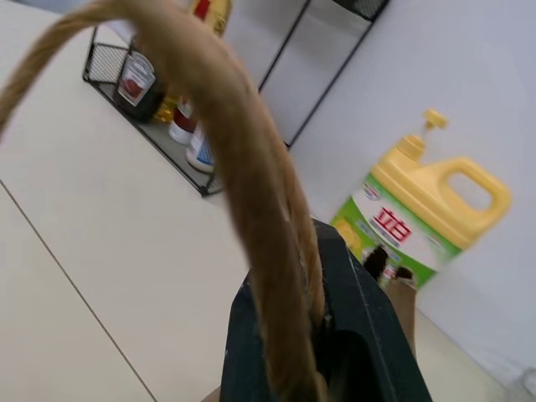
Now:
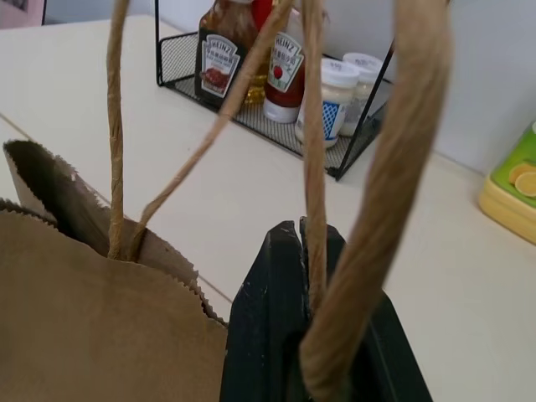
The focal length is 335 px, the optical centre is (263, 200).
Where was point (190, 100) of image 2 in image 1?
[108, 102]
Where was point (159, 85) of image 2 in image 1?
[84, 79]
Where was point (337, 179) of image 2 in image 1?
[204, 197]
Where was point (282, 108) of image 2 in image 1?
[183, 131]
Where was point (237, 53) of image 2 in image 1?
[153, 73]
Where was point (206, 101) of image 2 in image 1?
[121, 106]
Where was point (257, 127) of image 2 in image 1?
[156, 139]
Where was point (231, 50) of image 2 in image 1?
[149, 70]
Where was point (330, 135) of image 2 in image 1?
[210, 161]
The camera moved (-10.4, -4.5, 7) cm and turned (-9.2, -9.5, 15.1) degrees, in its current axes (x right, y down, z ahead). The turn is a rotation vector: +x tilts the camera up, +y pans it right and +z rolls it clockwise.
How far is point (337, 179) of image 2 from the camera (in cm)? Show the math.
Same point in image 1: (204, 197)
Lens distortion: small
With the camera's turn undone = (204, 197) rotated by (9.2, 9.5, -15.1) degrees = (253, 152)
Disparity in x = 253 - 337 = -84 px
Pixels from centre = 253 - 263 = -10 px
Depth = (focal length × move right - pixels from centre × move ahead) / disparity = (335 × (-10.4) - (-10) × 7) / (-84) = (-3484 - (-70)) / (-84) = -3414 / (-84) = 40.6 cm
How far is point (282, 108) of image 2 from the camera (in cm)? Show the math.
Same point in image 1: (183, 131)
Lens distortion: small
With the camera's turn undone = (183, 131) rotated by (9.2, 9.5, -15.1) degrees = (215, 93)
Disparity in x = 215 - 282 = -67 px
Pixels from centre = 215 - 263 = -48 px
Depth = (focal length × move right - pixels from centre × move ahead) / disparity = (335 × (-10.4) - (-48) × 7) / (-67) = (-3484 - (-336)) / (-67) = -3148 / (-67) = 47.0 cm
